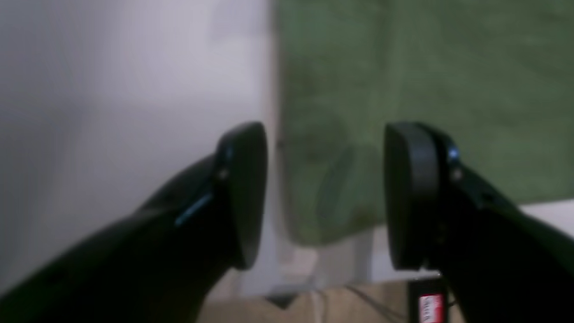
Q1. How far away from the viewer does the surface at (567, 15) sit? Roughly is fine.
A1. roughly 124mm

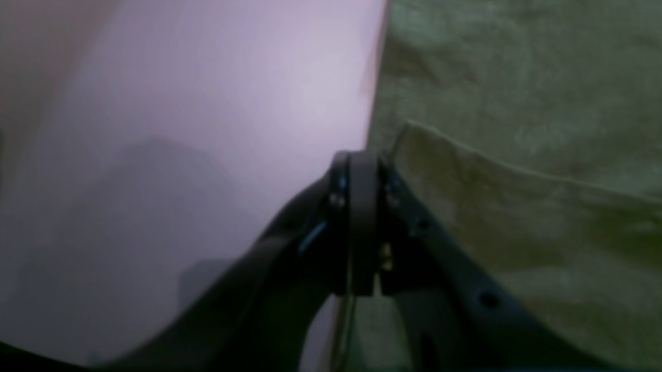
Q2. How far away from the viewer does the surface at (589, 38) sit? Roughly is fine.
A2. roughly 163mm

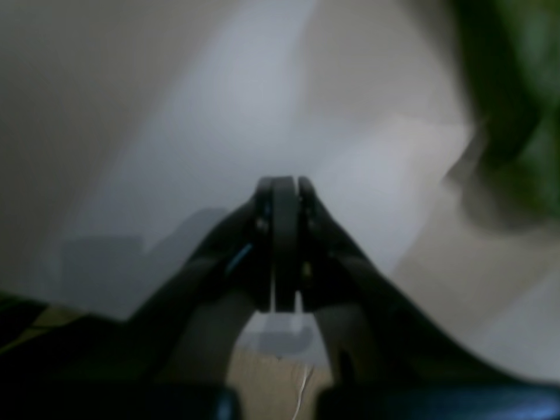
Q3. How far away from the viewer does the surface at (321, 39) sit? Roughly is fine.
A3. roughly 186mm

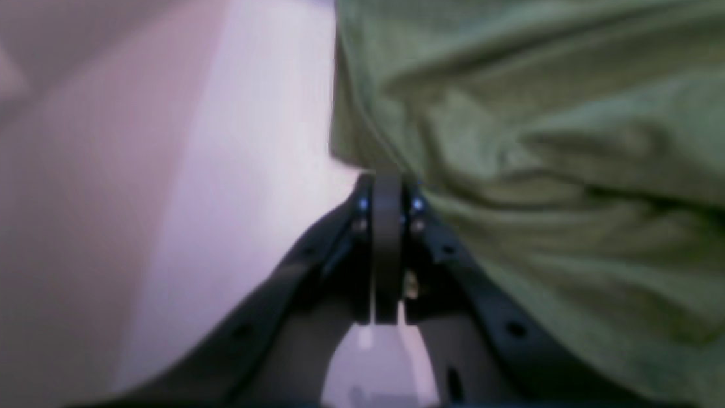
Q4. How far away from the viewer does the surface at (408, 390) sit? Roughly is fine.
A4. roughly 181mm

